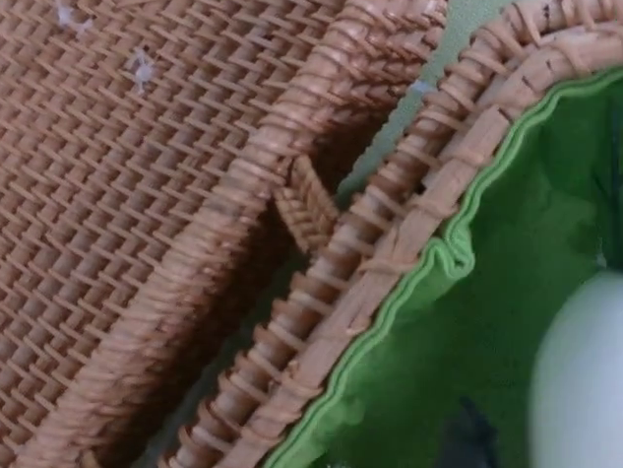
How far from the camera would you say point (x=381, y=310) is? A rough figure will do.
I'd estimate 16 cm.

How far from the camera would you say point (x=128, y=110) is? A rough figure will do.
I'd estimate 26 cm.

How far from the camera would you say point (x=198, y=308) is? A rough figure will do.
I'd estimate 20 cm.

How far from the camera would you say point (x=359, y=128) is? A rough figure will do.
I'd estimate 20 cm.

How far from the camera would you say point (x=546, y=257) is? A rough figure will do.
I'd estimate 26 cm.

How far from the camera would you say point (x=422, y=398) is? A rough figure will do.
I'd estimate 27 cm.

